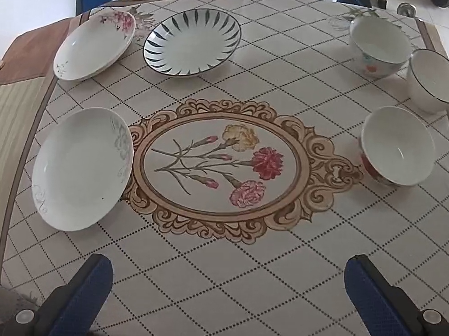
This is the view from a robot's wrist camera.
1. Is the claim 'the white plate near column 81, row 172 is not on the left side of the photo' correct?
No
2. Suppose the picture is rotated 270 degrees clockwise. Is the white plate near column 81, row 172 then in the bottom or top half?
Bottom
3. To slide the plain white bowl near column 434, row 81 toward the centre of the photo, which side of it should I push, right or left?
Right
